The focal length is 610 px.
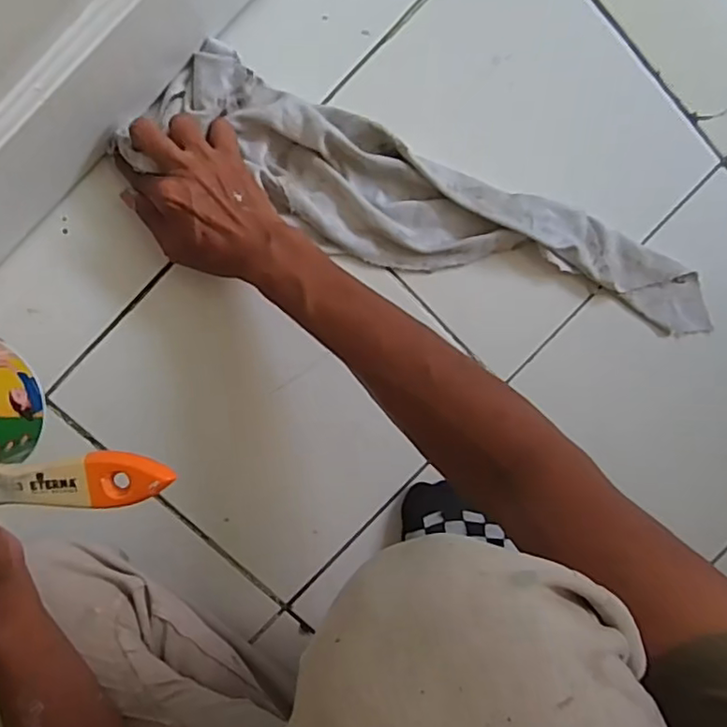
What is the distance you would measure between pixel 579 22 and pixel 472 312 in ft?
0.861

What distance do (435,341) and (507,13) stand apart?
1.082ft

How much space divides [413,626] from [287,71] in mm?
489

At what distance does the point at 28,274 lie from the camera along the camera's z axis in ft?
1.699

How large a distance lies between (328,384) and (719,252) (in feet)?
1.317

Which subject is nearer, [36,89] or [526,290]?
[36,89]

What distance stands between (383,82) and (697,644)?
1.614 ft

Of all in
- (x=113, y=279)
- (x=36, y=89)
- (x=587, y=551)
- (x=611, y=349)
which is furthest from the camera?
(x=611, y=349)

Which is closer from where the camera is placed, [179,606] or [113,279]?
[179,606]

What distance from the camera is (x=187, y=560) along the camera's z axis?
0.551 m

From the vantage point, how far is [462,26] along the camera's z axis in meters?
0.556

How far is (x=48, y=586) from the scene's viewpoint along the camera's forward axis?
1.366 ft

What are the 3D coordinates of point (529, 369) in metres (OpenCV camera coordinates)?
(0.159, 0.008, 0.593)

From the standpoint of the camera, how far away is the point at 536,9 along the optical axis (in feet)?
1.846

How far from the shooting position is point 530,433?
1.202 feet

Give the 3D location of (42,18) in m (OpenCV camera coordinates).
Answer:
(-0.174, -0.186, 0.336)

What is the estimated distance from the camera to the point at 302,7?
1.752ft

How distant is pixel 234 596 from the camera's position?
21.87 inches

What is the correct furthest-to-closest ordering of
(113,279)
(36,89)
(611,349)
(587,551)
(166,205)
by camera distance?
(611,349)
(113,279)
(166,205)
(36,89)
(587,551)

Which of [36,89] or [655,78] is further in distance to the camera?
[655,78]

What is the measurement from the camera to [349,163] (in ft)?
1.778

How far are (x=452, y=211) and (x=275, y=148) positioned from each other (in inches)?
6.43

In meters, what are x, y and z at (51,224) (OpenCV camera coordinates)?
(-0.267, -0.118, 0.518)
